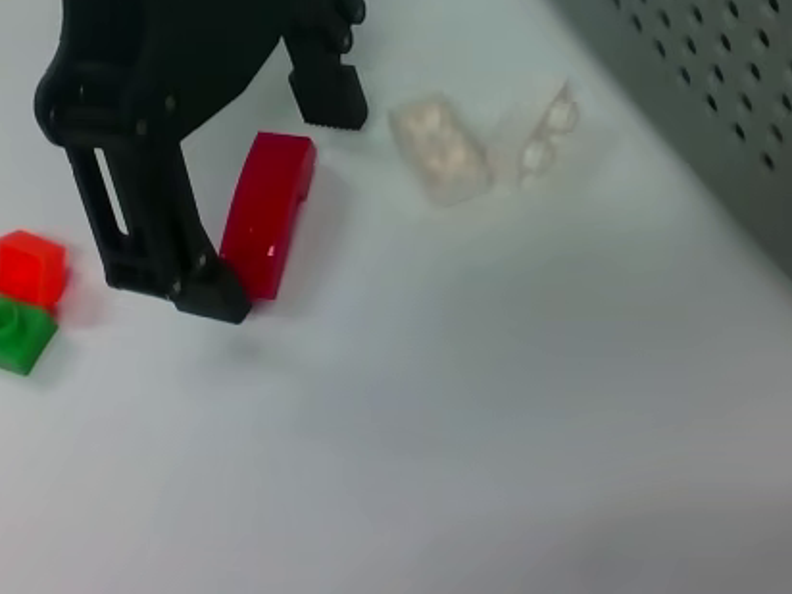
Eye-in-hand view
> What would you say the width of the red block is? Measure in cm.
1.7 centimetres
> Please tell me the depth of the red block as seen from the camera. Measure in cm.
30.0 centimetres
